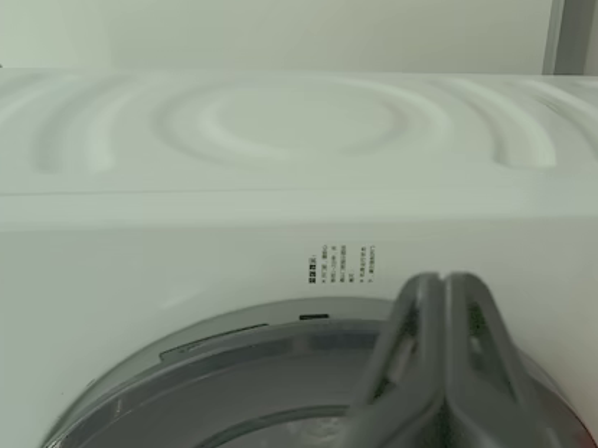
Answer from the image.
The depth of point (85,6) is 74.7 cm.
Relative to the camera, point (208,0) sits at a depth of 74.6 cm.
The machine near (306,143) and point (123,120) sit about 12.6 cm from each other.
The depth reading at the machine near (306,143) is 42.9 cm.
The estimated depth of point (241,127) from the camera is 46.1 cm.
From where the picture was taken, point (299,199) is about 36.1 cm away.
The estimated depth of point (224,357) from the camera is 34.8 cm.
